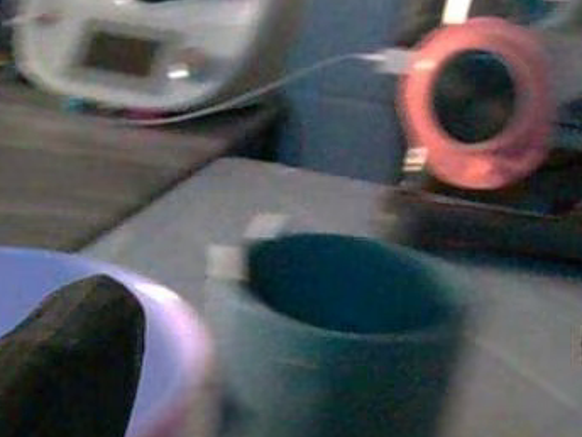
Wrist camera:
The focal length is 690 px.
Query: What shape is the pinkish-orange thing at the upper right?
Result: Round, like a ring
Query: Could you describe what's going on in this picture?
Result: It's a blurry close-up of a tabletop with a dark teal container in the middle and a lilac, rounded container at the lower left, partly covered by a dark shape. Behind them are a pinkish-orange ring-shaped object with a dark centre and a pale device with a small dark panel, with a thin white cable running between them.
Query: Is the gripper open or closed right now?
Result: I can't tell for sure, because only one dark finger-like shape is visible at the lower left.
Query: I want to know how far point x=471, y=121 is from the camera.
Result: 60.3 centimetres.
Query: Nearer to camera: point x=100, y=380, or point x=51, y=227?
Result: Point x=100, y=380.
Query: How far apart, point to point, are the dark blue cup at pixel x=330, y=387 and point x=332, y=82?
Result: 72.1 centimetres.
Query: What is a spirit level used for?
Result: It is used to check whether a surface is perfectly horizontal or vertical.
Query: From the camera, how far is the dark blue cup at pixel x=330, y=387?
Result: 17.2 centimetres.
